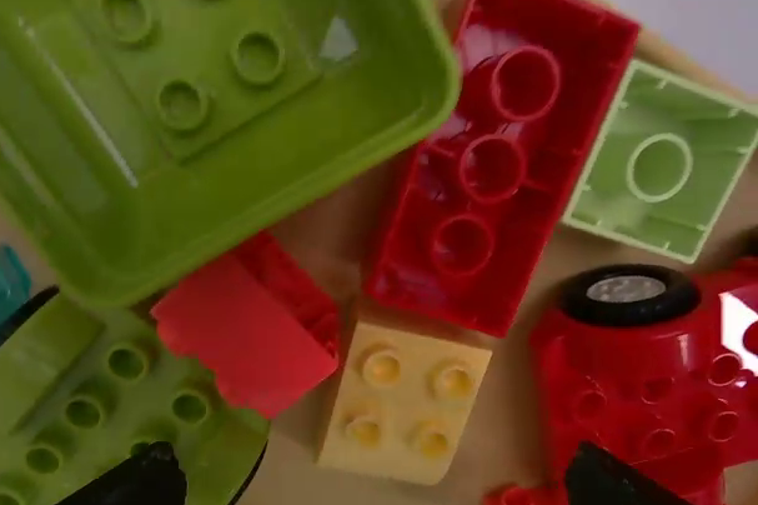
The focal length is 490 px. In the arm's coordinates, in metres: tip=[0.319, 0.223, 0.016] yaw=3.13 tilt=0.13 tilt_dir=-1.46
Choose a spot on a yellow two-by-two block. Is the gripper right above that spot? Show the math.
Yellow two-by-two block: at (403, 404)
Spot straight below the gripper: (372, 405)
Error right in the picture ≈ 0.007 m
Error up in the picture ≈ -0.001 m
Picture right, in the arm's axes = (cos(yaw), sin(yaw)) = (cos(3.13), sin(3.13)) = (-1.000, 0.012)
Picture up, in the arm's axes = (-sin(yaw), cos(yaw)) = (-0.012, -1.000)
Move = error right * picture right + error up * picture up = 0.007 * (-1.000, 0.012) + (-0.001) * (-0.012, -1.000) = (-0.007, 0.001) m
Target = tip + move = (0.319, 0.223) + (-0.007, 0.001) = (0.312, 0.224) m
Distance to move = sqrt((-0.007)^2 + 0.001^2) = 0.007 m
Lined up (within 0.02 m)? 0.007 < 0.02, so yes
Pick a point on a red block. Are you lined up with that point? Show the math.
Red block: at (483, 178)
Spot straight below the gripper: (372, 405)
Error right in the picture ≈ 0.022 m
Error up in the picture ≈ 0.053 m
Picture right, in the arm's axes = (cos(yaw), sin(yaw)) = (cos(3.13), sin(3.13)) = (-1.000, 0.012)
Picture up, in the arm's axes = (-sin(yaw), cos(yaw)) = (-0.012, -1.000)
Move = error right * picture right + error up * picture up = 0.022 * (-1.000, 0.012) + 0.053 * (-0.012, -1.000) = (-0.023, -0.053) m
Target = tip + move = (0.319, 0.223) + (-0.023, -0.053) = (0.296, 0.170) m
Distance to move = sqrt((-0.023)^2 + (-0.053)^2) = 0.058 m
Lined up (within 0.02 m)? 0.058 >= 0.02, so no
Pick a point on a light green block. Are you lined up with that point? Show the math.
Light green block: at (658, 164)
Spot straight below the gripper: (372, 405)
Error right in the picture ≈ 0.059 m
Error up in the picture ≈ 0.056 m
Picture right, in the arm's axes = (cos(yaw), sin(yaw)) = (cos(3.13), sin(3.13)) = (-1.000, 0.012)
Picture up, in the arm's axes = (-sin(yaw), cos(yaw)) = (-0.012, -1.000)
Move = error right * picture right + error up * picture up = 0.059 * (-1.000, 0.012) + 0.056 * (-0.012, -1.000) = (-0.060, -0.055) m
Target = tip + move = (0.319, 0.223) + (-0.060, -0.055) = (0.259, 0.168) m
Distance to move = sqrt((-0.060)^2 + (-0.055)^2) = 0.081 m
Lined up (within 0.02 m)? 0.081 >= 0.02, so no
